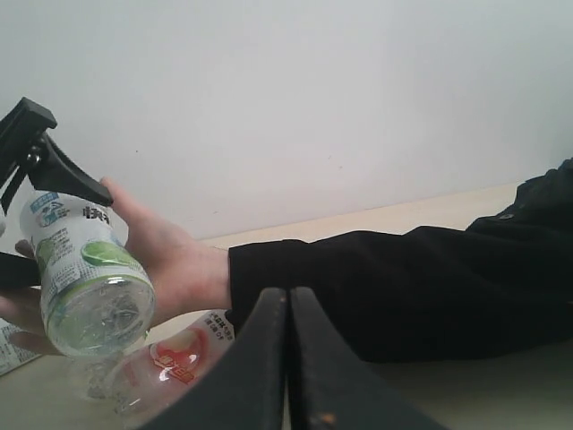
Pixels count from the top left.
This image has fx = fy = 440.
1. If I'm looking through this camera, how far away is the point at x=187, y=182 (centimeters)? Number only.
65.1
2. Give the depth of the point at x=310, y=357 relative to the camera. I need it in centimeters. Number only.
8.2
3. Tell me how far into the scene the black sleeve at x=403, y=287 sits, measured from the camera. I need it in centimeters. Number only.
31.3
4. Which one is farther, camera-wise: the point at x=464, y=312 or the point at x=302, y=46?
point at x=302, y=46
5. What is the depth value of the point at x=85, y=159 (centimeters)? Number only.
62.4
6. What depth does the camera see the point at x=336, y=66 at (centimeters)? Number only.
59.9
